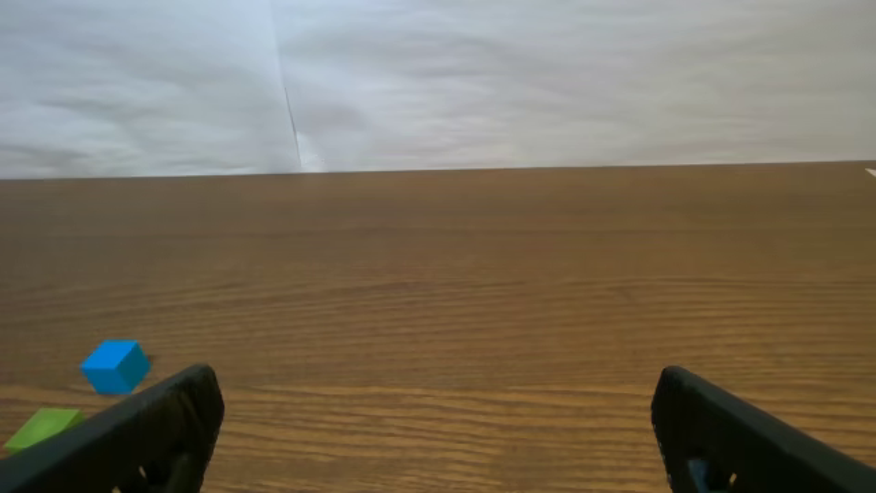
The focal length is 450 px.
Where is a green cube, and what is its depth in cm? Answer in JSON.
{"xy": [49, 422], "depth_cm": 26.3}
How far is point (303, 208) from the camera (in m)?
0.55
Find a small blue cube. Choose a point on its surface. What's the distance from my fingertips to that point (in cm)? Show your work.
Where the fingertips would meet: pixel (437, 389), depth: about 9.9 cm
Small blue cube: pixel (114, 367), depth: about 30.6 cm
Ahead = object depth - fingertip depth = 30.6 - 9.9 = 20.7 cm
Right of the fingertips: about -22.2 cm
Down from the fingertips: about 5.0 cm
Straight-line distance = sqrt(ahead^2 + right^2 + down^2) = sqrt(20.7^2 + (-22.2)^2 + 5.0^2) = 30.8 cm
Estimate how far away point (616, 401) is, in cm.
29.7
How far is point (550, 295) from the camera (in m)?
0.39
